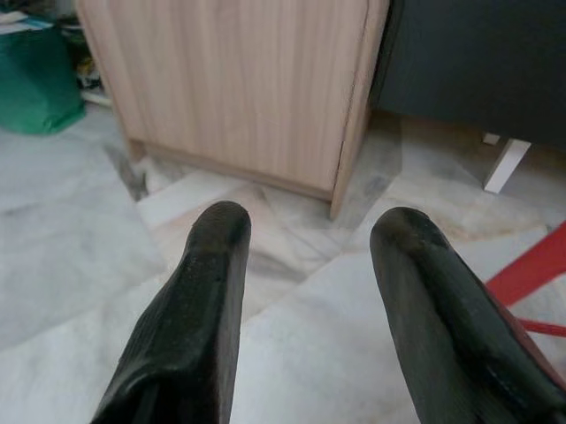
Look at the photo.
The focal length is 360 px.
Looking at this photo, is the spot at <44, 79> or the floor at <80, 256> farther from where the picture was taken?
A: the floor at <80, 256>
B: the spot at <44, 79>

B

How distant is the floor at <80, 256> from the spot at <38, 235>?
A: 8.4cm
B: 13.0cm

B

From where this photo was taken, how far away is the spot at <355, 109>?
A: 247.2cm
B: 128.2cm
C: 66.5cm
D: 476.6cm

C

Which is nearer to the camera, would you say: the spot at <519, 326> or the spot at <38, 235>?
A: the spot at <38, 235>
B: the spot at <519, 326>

B

